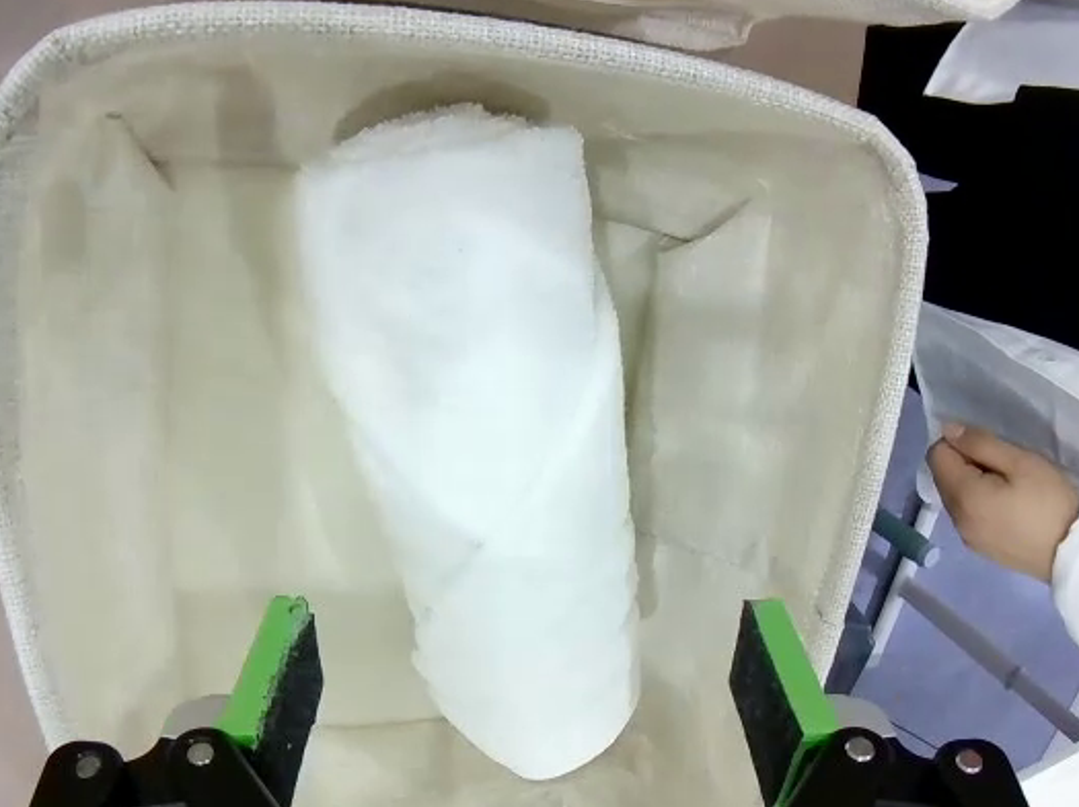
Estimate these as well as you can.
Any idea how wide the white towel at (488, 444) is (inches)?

roughly 3.0 in

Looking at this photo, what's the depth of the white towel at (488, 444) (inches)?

It's 7.8 in away.

